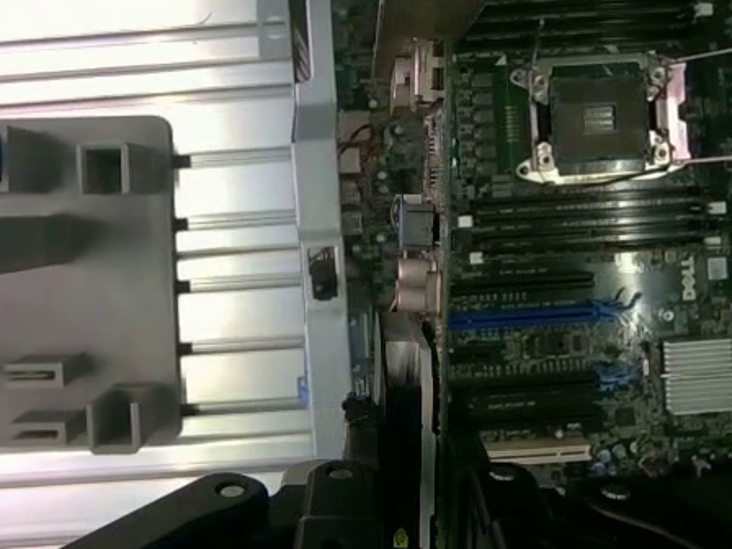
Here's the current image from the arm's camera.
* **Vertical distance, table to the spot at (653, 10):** 2.3 cm.
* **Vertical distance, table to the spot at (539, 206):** 2.1 cm.
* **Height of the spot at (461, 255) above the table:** 2.2 cm.
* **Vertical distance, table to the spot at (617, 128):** 2.2 cm.
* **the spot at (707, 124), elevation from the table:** 2.0 cm.
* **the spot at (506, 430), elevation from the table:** 2.1 cm.
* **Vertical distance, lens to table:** 40.7 cm.
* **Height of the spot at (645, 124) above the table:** 2.2 cm.
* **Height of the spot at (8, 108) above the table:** 0.0 cm.
